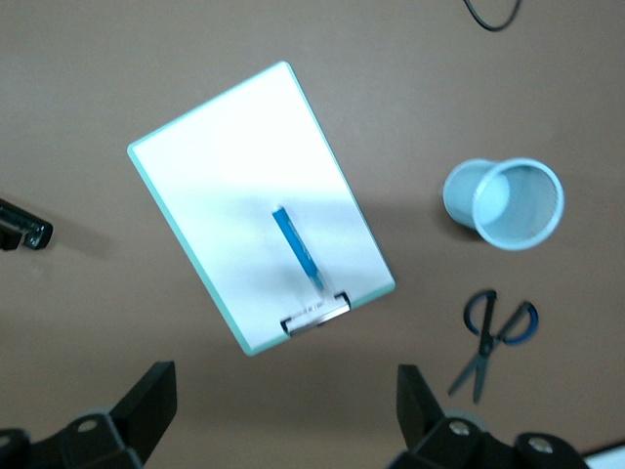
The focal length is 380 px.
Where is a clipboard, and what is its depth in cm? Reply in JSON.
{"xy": [260, 204], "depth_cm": 46.9}
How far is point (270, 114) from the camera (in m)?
0.448
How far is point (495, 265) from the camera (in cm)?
48.3
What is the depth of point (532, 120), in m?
0.447
